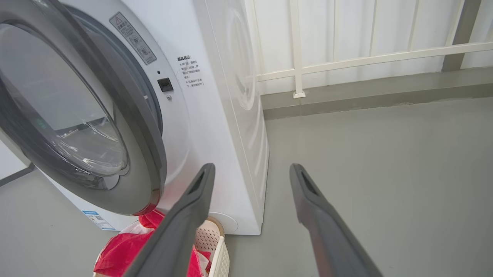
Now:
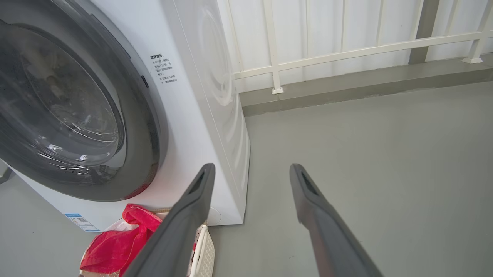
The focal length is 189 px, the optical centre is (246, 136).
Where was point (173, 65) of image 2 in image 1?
[201, 68]
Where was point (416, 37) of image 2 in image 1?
[453, 42]
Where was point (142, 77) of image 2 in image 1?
[166, 79]
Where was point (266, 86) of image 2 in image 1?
[287, 90]
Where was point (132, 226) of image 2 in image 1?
[147, 229]
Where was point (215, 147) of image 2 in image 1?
[238, 155]
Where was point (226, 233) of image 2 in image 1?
[241, 243]
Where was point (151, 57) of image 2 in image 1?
[178, 59]
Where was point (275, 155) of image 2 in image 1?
[295, 162]
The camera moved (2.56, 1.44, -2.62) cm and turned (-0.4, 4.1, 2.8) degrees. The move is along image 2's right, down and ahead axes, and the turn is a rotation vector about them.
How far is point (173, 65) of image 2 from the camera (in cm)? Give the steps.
Match in image 1: (201, 68)
Lens distortion: small
Without the rotation = (201, 68) rotated by (0.4, -4.1, -2.8) degrees = (183, 68)
Parallax in x = 183 - 173 = 10 px
Pixels from centre = 183 - 246 = -63 px
Depth = (focal length * move right - pixels from centre * move ahead) / parallax = (189 * 2.56 - (-63) * (-2.62)) / 10 = (483.84 - 165.06) / 10 = 318.78 / 10 = 31.9 cm
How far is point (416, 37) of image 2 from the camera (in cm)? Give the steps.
Match in image 1: (453, 42)
Lens distortion: too large to triangulate
Depth by eye: about 102.6 cm
